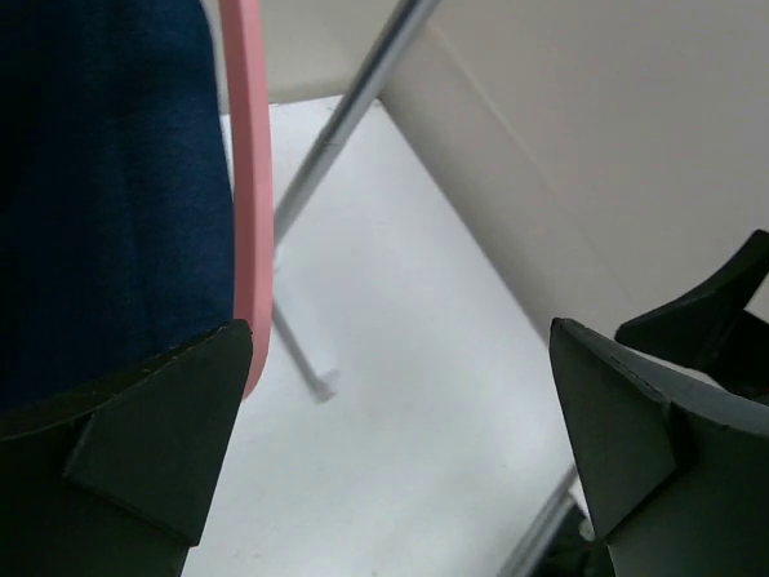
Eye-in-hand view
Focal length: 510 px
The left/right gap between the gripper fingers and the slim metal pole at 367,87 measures 3.1 cm left.
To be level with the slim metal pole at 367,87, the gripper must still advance 27.4 cm.
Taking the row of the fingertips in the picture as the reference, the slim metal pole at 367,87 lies above it.
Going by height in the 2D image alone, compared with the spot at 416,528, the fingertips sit higher.
